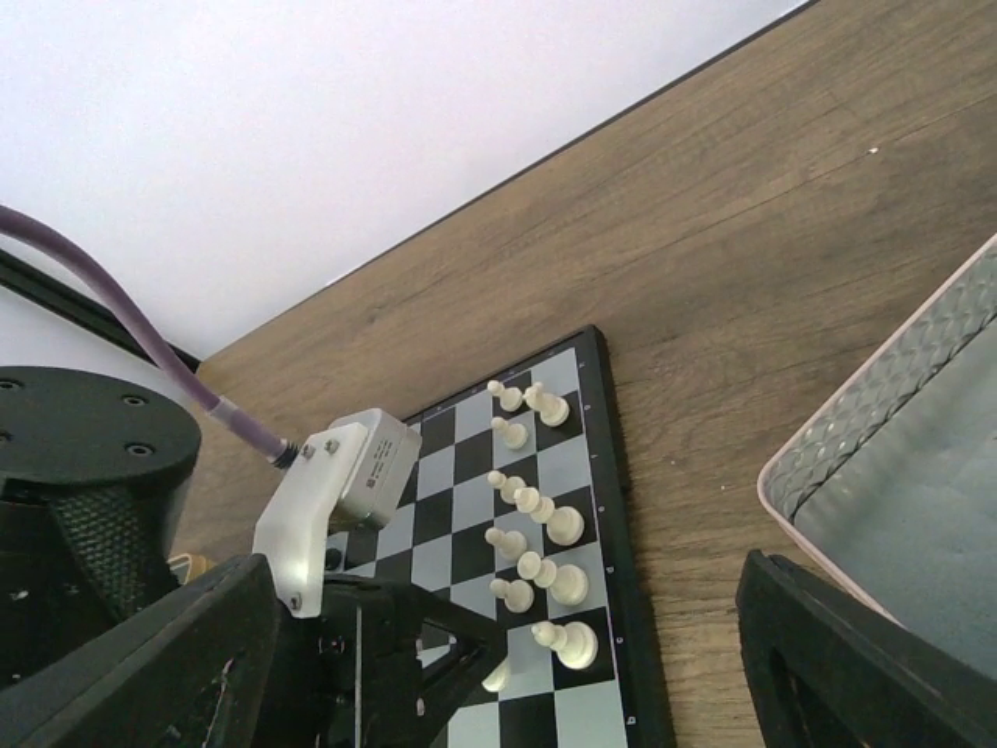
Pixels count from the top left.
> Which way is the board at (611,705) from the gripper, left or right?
Right
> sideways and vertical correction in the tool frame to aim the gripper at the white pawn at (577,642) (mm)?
33 mm to the right / 153 mm down
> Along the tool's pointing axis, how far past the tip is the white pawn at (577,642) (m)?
Roughly 0.124 m
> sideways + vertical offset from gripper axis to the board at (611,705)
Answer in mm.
46 mm to the right / 164 mm down
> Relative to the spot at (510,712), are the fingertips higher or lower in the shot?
Higher
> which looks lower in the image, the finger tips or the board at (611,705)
The board at (611,705)
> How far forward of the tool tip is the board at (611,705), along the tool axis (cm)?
Roughly 10.1 cm
